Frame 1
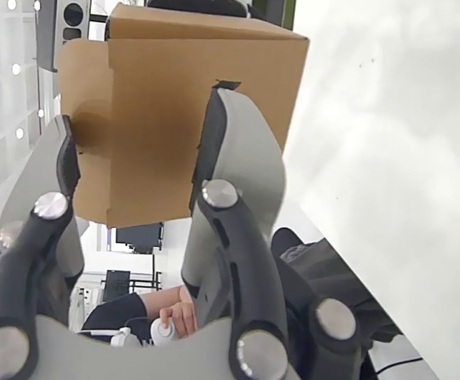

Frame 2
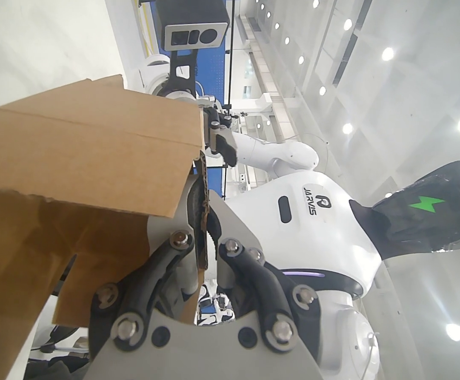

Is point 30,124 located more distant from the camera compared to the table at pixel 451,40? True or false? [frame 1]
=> True.
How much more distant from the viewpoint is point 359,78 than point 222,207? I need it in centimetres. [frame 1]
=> 34.5
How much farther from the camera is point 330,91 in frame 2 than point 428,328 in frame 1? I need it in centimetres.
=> 476.2
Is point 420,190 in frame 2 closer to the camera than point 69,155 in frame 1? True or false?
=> False.
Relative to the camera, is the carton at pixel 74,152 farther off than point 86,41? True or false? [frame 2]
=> False.
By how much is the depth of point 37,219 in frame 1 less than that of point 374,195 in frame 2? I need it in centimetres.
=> 417.0
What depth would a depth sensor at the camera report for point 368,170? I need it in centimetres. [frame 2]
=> 438.6
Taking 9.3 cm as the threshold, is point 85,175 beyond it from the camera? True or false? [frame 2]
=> False.
